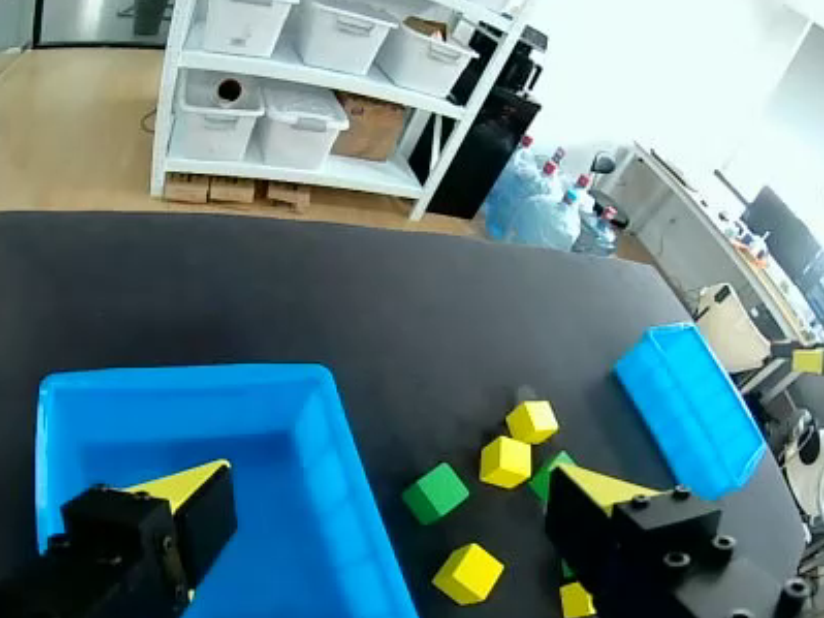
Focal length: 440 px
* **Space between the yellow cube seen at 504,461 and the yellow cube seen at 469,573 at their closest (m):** 0.067
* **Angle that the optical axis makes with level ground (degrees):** 40
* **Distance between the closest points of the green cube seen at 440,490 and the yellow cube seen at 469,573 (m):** 0.025
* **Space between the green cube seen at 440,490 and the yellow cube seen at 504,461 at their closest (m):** 0.037
